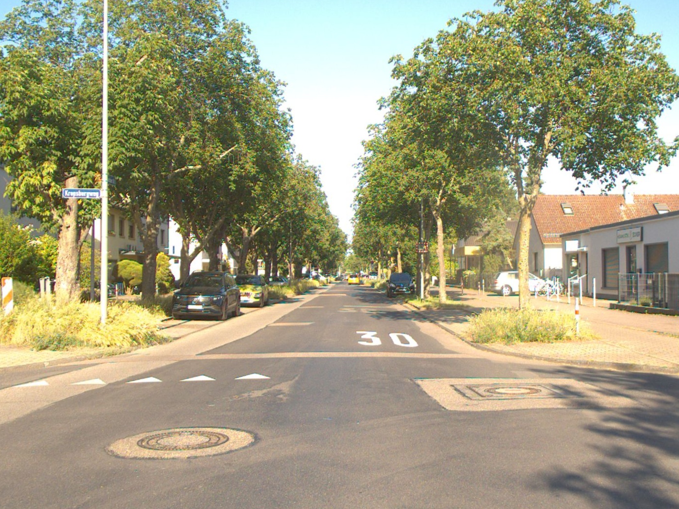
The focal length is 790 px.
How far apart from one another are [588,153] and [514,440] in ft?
46.1

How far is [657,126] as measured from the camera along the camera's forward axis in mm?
16464

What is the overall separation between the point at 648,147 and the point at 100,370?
1258 centimetres

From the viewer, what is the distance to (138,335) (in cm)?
1724

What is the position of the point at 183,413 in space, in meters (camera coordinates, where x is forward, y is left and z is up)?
(8.61, 1.67, -1.63)

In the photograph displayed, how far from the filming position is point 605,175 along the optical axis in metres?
19.6

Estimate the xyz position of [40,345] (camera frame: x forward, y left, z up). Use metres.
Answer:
(16.01, 5.91, -1.72)

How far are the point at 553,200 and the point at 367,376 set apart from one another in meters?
45.6

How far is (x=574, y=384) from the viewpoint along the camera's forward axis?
10.4 metres

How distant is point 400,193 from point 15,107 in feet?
69.6

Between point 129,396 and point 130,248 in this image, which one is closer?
point 129,396

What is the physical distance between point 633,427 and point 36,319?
13.1m

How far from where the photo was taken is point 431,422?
7.84 metres

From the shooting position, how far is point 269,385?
1066 centimetres

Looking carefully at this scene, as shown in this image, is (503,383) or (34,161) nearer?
(503,383)

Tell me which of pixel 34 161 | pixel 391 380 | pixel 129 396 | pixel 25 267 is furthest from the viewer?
pixel 25 267

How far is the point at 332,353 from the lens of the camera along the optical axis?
1517cm

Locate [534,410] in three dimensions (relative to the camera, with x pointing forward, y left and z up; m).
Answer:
(8.45, -2.11, -1.61)

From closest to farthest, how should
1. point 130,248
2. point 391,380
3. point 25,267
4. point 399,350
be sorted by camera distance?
point 391,380 < point 399,350 < point 25,267 < point 130,248

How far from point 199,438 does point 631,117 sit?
1391 centimetres

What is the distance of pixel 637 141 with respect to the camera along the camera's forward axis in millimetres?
16698

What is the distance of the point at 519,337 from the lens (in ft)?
55.0

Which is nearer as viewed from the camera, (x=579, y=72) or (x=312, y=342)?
(x=312, y=342)
